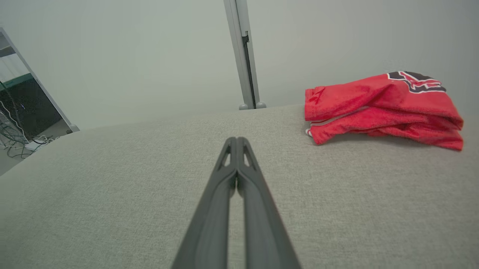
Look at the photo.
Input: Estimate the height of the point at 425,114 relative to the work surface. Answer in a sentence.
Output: Relative to the work surface, the height of the point at 425,114 is 0.042 m.
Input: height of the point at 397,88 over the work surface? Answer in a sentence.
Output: The point at 397,88 is 0.072 m above the work surface.
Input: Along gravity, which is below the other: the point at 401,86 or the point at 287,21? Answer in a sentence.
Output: The one that's lower is the point at 401,86.
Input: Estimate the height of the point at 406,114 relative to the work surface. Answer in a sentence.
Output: The point at 406,114 is 0.042 m above the work surface.
